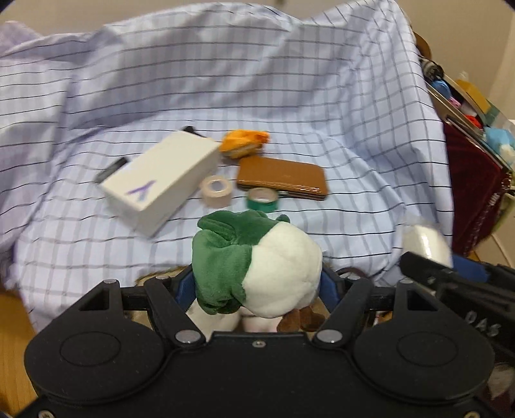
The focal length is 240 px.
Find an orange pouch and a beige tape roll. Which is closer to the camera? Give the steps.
Orange pouch: pixel (245, 141), depth ~ 38.8 cm
Beige tape roll: pixel (216, 190), depth ~ 34.0 cm
Depths: 34.0 < 38.8
Closer to the camera: beige tape roll
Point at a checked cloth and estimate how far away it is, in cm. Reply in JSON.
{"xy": [290, 96], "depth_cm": 50.6}
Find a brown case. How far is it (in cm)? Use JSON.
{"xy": [282, 178], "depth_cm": 38.4}
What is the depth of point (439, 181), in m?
0.309
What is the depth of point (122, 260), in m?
0.265
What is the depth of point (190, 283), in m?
0.118
